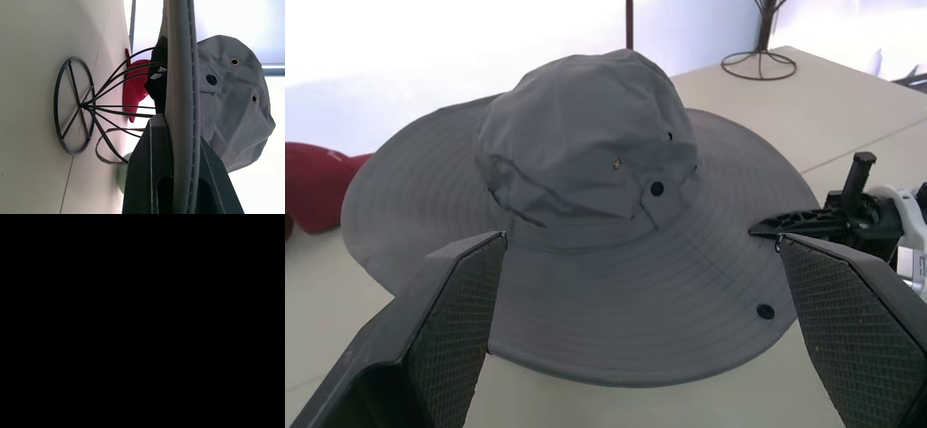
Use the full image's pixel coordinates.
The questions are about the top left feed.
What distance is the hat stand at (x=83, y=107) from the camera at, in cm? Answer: 25.6 cm
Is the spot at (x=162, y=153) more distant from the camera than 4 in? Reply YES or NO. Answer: NO
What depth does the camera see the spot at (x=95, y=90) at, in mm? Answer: 307 mm
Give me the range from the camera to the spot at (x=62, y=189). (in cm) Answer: 20.4 cm
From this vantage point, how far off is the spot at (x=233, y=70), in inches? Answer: 5.9 in
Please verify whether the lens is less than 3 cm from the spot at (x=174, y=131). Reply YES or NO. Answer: NO
